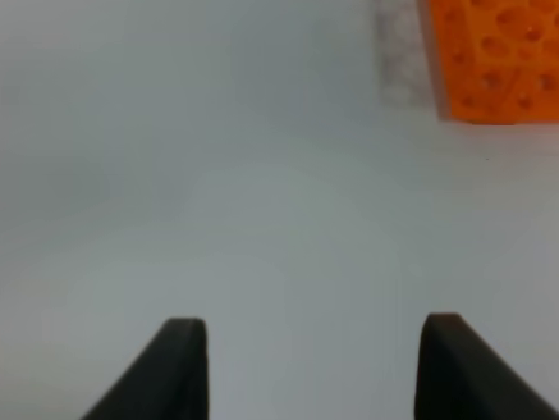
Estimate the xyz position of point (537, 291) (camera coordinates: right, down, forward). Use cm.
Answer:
(13.8, 4.3, 41.7)

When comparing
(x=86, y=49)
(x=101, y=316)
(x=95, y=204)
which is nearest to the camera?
(x=101, y=316)

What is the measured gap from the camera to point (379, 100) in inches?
18.71

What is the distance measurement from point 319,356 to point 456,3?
23.5 centimetres

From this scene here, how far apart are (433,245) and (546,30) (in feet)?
0.466

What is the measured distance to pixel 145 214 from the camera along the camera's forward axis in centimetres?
41.4

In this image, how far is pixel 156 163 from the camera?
0.432m

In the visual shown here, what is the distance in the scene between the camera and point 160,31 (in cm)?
48.4

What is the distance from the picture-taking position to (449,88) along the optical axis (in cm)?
48.0

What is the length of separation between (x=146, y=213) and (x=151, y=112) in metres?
0.068

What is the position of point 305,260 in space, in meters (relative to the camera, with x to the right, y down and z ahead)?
(0.014, 0.027, 0.411)

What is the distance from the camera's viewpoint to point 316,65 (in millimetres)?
485

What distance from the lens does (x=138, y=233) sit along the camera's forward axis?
40.8 centimetres

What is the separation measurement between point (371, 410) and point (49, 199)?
0.197 m

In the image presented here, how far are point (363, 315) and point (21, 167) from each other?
19.8 cm

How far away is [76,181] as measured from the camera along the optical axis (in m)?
0.420

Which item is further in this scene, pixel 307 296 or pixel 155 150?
pixel 155 150

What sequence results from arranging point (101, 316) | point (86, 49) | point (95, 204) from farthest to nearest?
point (86, 49), point (95, 204), point (101, 316)

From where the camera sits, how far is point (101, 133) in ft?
1.438

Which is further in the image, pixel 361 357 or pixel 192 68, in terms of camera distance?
pixel 192 68

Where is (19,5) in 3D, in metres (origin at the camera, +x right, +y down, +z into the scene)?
(-0.160, -0.126, 0.481)

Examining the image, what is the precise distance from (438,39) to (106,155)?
8.86 inches

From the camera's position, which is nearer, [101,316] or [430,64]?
[101,316]
